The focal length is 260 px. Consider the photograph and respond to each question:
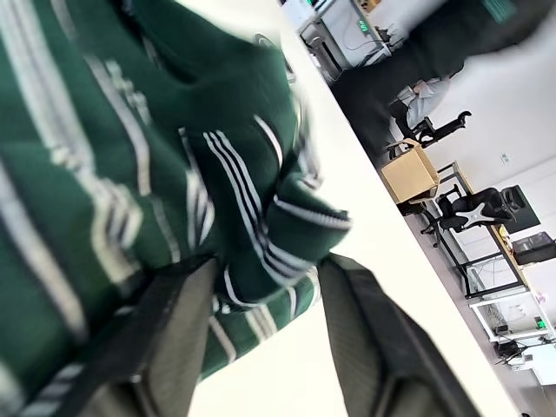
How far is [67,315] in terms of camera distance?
7.0 centimetres

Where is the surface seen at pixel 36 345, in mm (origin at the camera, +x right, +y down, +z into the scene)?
(-60, 29, 65)

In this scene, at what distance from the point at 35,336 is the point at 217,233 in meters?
0.060

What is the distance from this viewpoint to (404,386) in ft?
0.165

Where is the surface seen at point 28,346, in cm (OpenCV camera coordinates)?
(-6.1, 2.9, 6.4)

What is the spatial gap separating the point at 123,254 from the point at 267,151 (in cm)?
6.7

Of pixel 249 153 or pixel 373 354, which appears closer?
pixel 373 354

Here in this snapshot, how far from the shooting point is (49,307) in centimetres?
6.9

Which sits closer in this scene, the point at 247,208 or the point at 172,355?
the point at 172,355

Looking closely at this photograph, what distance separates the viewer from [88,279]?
0.241 feet

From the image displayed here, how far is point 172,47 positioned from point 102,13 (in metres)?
0.036

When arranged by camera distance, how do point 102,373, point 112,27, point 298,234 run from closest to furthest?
point 102,373 < point 298,234 < point 112,27

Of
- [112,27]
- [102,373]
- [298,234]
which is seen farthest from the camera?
[112,27]

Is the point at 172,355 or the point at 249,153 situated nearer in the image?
the point at 172,355

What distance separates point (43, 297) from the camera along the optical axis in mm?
69

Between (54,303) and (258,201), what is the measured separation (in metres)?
0.071

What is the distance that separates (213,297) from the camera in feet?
0.313

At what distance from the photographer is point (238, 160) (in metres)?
0.112

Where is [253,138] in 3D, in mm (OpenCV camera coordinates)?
(-9, -39, 114)

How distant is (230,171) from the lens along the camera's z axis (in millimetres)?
111

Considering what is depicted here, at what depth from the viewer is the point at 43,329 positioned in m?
0.067

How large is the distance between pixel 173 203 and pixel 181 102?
55mm
